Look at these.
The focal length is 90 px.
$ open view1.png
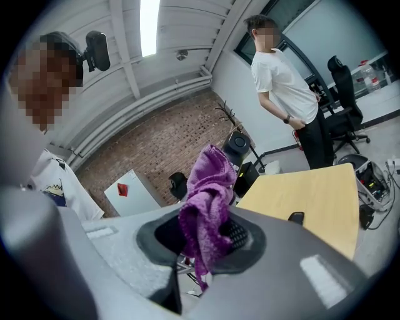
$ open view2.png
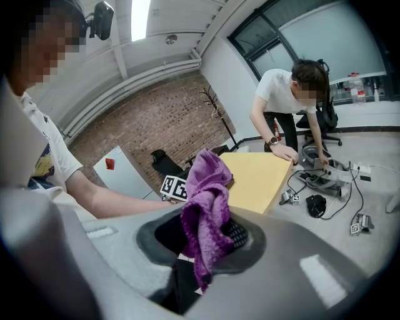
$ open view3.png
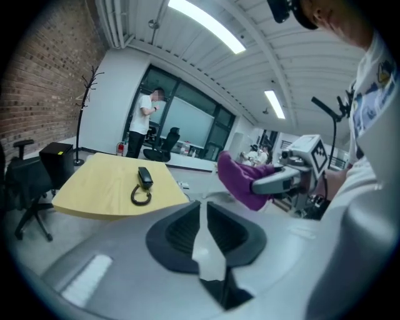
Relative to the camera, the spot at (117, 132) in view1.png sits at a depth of 1.54 m.
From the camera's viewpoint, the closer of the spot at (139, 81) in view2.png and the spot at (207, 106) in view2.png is the spot at (139, 81) in view2.png.
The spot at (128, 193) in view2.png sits 1.13 m from the camera.
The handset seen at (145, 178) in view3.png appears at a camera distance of 0.42 m.
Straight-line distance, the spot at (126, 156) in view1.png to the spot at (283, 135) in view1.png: 3.33 m.
